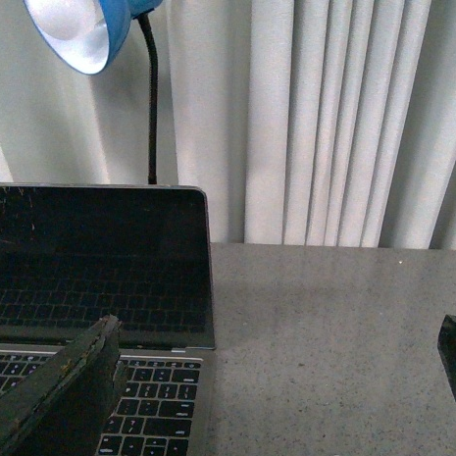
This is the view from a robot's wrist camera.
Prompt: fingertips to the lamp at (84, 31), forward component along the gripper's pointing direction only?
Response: 32.4 cm

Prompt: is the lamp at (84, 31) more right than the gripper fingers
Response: No

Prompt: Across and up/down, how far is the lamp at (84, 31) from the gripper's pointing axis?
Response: 15.1 cm left, 5.8 cm up

